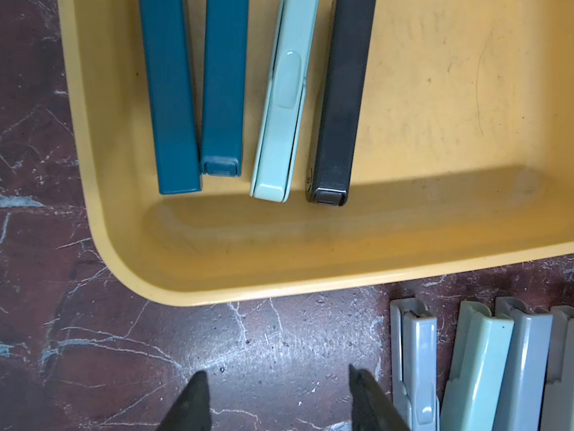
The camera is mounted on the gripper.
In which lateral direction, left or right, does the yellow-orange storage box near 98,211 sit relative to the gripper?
left
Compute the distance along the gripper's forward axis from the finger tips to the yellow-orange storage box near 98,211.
89 mm
